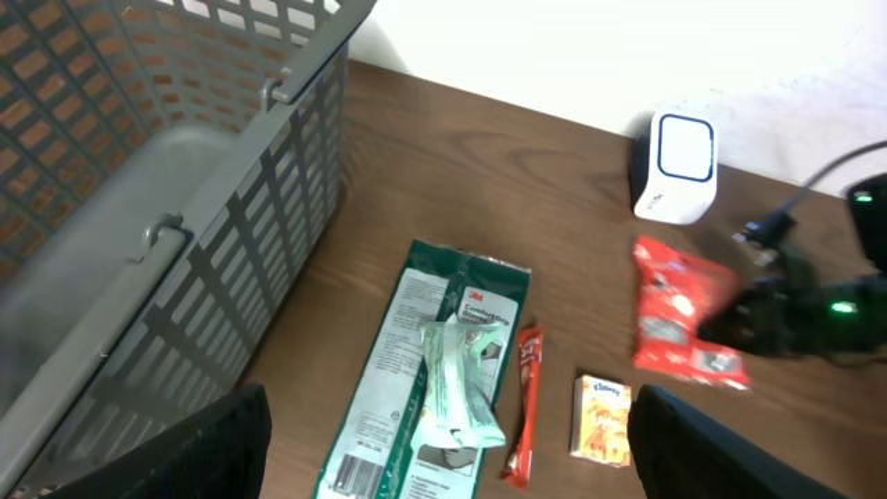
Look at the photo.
Relative to the gripper, how far over to the left or right is the green packet at (460, 283)? Tell me briefly.
I'd say 1.6 cm to the right.
sideways move needed to align with the pale green pouch at (458, 420)? Tell me briefly.
1.1 cm to the right, approximately.
how far should the hand go to the side and up or down to be in front of the slim red sachet at (516, 473)
Tell me briefly.
Adjust 6.3 cm to the right and 28.3 cm down.
In the wrist camera, up or down from the end effector centerline, how far is the pale green pouch at (458, 420)? Tell me briefly.
Nudge it 23.2 cm down.
How far ahead of the fingertips is the slim red sachet at (516, 473), measured along the gripper's pointing direction? Tell me briefly.
20.1 cm ahead.
Approach-axis distance from fingertips to the pale green pouch at (458, 420), please. Tell me briefly.
Looks like 21.4 cm.
